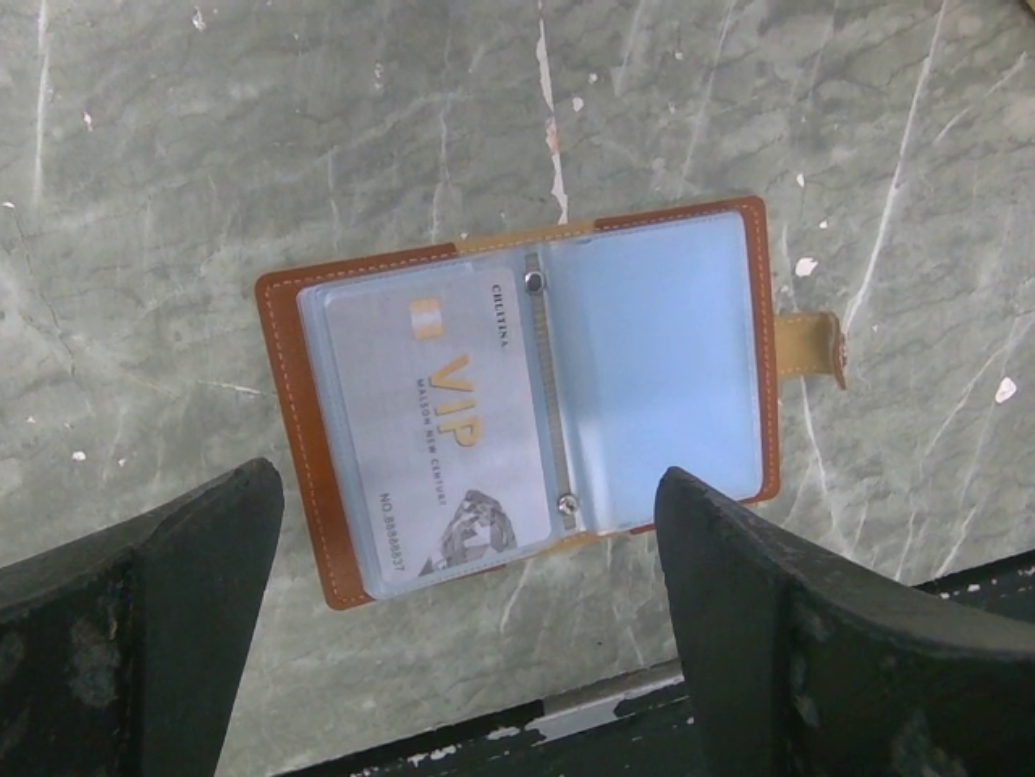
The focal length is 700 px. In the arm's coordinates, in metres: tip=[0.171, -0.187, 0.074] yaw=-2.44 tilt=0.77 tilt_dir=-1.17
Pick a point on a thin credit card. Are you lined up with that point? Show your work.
Thin credit card: pixel (427, 332)
Spot straight below the gripper: (420, 423)
Gap right in the picture ≈ 0.002 m
Gap up in the picture ≈ 0.026 m
Picture right, in the arm's axes = (cos(yaw), sin(yaw)) = (cos(-2.44), sin(-2.44)) = (-0.764, -0.645)
Picture up, in the arm's axes = (-sin(yaw), cos(yaw)) = (0.645, -0.764)
Move = gap right × picture right + gap up × picture up = 0.002 × (-0.764, -0.645) + 0.026 × (0.645, -0.764) = (0.015, -0.021) m
New position = tip + move = (0.171, -0.187) + (0.015, -0.021) = (0.186, -0.208) m
Distance to move = √(0.015² + (-0.021)²) = 0.026 m
Lined up (within 0.02 m)? 0.026 ≥ 0.02, so no
